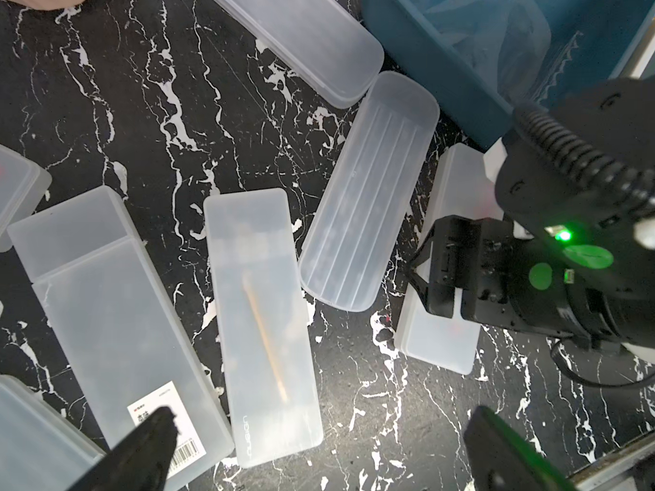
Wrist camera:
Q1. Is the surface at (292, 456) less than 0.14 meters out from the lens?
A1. No.

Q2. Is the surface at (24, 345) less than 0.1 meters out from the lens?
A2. No.

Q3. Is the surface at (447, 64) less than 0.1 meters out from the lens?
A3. No.

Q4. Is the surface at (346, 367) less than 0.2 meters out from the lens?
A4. No.

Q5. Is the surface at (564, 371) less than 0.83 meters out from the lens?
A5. Yes.

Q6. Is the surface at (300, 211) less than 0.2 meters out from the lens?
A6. No.

